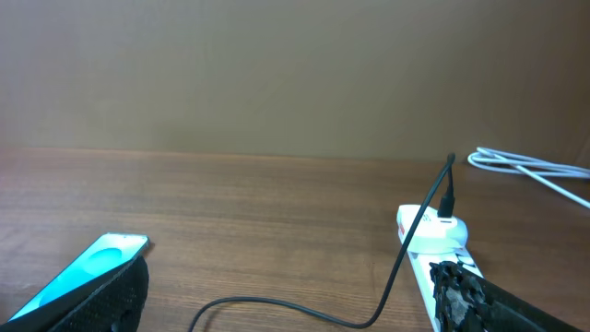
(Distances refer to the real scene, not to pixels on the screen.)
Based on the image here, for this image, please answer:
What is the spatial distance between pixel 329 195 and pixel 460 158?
0.32 meters

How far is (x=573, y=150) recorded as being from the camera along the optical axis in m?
0.60

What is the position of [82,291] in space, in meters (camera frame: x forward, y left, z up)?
(0.069, 0.049, -0.029)

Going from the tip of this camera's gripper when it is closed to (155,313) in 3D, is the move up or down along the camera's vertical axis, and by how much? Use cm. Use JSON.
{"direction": "down", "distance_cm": 11.2}

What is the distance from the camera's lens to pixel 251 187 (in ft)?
1.72

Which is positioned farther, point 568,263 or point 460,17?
point 460,17

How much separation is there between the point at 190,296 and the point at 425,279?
9.76 inches

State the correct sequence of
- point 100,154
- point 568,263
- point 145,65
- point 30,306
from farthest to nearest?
point 100,154 → point 145,65 → point 568,263 → point 30,306

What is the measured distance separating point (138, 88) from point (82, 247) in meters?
0.36

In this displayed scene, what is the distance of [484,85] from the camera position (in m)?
0.56

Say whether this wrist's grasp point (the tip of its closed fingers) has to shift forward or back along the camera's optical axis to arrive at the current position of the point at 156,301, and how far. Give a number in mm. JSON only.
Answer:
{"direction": "forward", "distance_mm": 211}

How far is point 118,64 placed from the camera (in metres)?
0.59

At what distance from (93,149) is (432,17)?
74.7 centimetres

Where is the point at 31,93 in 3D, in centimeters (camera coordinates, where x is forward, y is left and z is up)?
(63.7, 56.0, 15.4)

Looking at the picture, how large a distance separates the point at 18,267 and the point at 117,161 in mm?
298

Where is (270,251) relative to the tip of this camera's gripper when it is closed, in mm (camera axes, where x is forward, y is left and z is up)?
(283, 27, -74)

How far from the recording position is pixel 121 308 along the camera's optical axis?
0.08 meters

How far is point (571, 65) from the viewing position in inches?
20.94

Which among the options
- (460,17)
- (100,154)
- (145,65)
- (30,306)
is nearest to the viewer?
(30,306)

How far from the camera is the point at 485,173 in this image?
22.94 inches

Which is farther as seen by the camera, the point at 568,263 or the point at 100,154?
the point at 100,154

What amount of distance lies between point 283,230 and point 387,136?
1.068 feet

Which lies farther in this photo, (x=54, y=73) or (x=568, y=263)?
(x=54, y=73)

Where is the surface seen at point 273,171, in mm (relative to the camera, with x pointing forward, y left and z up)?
(585, 37, -12)

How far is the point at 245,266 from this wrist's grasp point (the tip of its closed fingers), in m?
0.28

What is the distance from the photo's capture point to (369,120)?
23.85 inches

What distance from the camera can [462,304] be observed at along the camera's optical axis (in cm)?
8.1
